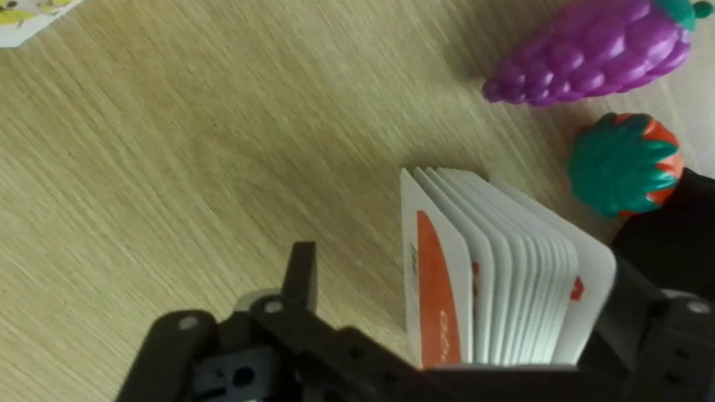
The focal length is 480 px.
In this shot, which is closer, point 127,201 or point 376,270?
point 127,201

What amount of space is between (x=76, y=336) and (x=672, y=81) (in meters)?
0.307

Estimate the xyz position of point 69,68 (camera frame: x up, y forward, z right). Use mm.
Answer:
(54, 198, -118)

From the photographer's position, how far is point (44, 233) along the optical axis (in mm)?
217

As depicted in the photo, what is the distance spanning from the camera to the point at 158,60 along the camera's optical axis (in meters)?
0.200

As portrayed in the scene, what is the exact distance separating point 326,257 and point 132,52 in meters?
0.123

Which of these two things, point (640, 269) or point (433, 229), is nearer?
point (433, 229)

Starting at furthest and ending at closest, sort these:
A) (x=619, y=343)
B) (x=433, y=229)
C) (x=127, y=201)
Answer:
(x=127, y=201) → (x=433, y=229) → (x=619, y=343)

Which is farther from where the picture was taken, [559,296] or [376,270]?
[376,270]

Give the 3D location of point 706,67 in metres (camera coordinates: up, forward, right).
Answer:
(0.062, 0.221, 0.161)

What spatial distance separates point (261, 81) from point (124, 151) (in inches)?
2.65

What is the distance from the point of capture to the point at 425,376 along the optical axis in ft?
0.279

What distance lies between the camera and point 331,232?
9.04 inches

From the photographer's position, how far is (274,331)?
10.6 centimetres

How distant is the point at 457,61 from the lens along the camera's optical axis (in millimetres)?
211

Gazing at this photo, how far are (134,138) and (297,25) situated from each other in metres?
0.085

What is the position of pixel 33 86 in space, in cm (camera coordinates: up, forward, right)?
(4.7, 19.9, -13.3)

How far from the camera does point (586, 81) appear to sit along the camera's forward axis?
7.10 inches

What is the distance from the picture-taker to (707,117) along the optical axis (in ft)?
0.750

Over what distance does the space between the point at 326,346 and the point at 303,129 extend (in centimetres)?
13.7

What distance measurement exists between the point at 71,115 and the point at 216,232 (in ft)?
0.254

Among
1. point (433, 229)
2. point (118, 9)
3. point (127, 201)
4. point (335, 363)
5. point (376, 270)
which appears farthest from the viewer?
point (376, 270)

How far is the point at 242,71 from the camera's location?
0.204 metres
